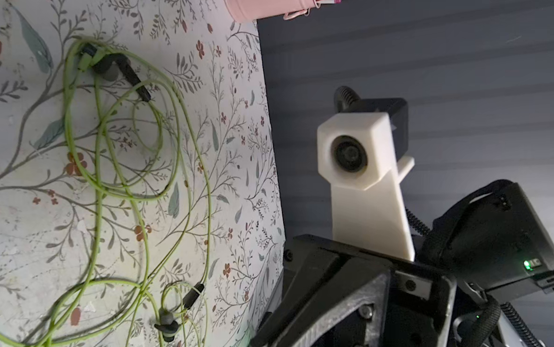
Question: Is the distance from the camera to the surface at 140,209 smaller than the distance from the camera to the surface at 519,75? Write 1 for yes and 0 for no.
Answer: 1

Question: the depth at the surface at 380,85 (centimetres)?
Answer: 58.3 centimetres.

Question: What's the camera depth reading for the surface at 381,74 (centimetres)?
Answer: 57.7 centimetres.

Question: camera to the surface at 544,255 distance pls
Report lengths in centimetres.
Answer: 17.6 centimetres.

Question: Distance of the surface at 544,255 relative to the surface at 380,85 (centimetres)?
Answer: 44.9 centimetres.

Question: depth from camera for the surface at 90,2
Report lengths in centimetres.
Answer: 23.6 centimetres.

Question: Distance of the surface at 519,75 relative to the surface at 381,74 (centimetres)?
Answer: 21.3 centimetres.

